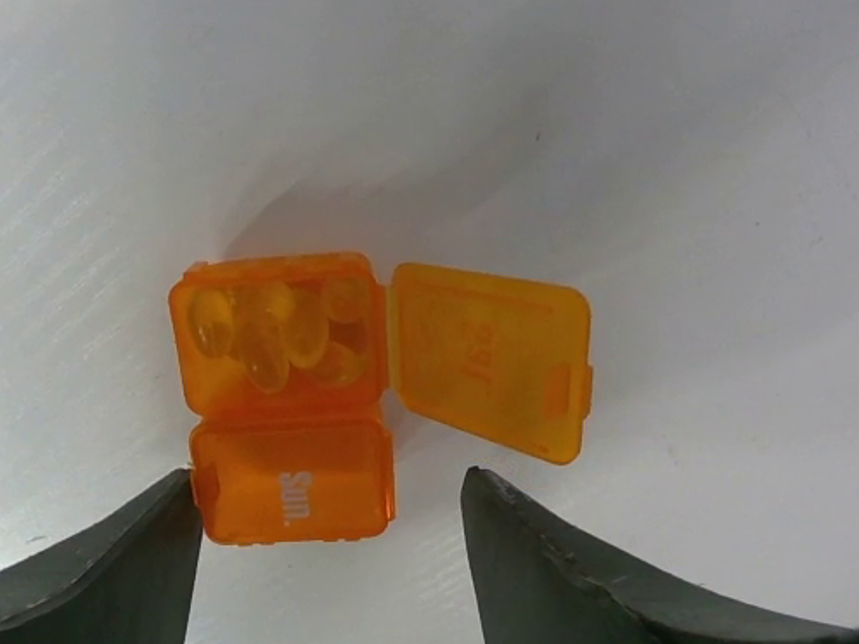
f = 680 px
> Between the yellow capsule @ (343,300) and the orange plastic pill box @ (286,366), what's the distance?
Roughly 1.6 cm
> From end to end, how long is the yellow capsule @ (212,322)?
Roughly 1.2 cm
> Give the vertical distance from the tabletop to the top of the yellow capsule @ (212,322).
Roughly 2.3 cm
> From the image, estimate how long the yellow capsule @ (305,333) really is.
Roughly 1.4 cm
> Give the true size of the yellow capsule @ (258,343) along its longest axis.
Roughly 1.4 cm
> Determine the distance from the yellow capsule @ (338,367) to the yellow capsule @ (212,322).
Roughly 2.5 cm
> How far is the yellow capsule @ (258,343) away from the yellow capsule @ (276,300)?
Roughly 0.9 cm
